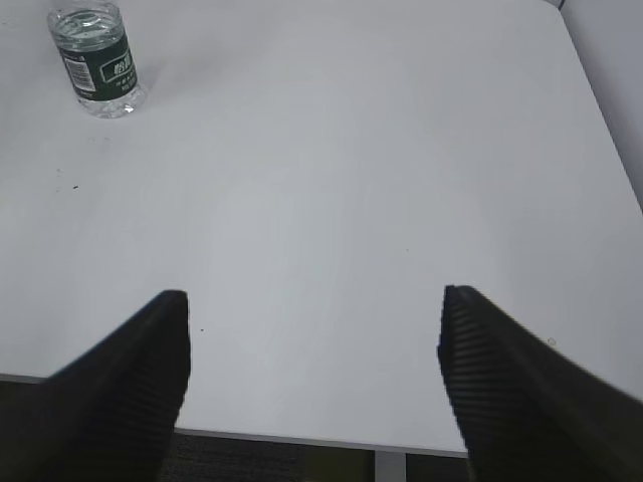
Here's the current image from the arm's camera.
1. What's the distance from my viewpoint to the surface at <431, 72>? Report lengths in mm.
I'd say 561 millimetres.
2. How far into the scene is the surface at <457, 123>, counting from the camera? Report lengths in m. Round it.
That's 0.51 metres.
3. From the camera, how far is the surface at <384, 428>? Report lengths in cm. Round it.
The camera is 33 centimetres from the surface at <384, 428>.
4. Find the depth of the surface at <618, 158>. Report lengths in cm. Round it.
Looks like 50 centimetres.
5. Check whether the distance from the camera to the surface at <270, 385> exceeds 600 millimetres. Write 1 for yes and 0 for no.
0
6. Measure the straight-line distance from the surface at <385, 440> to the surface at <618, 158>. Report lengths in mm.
About 378 millimetres.
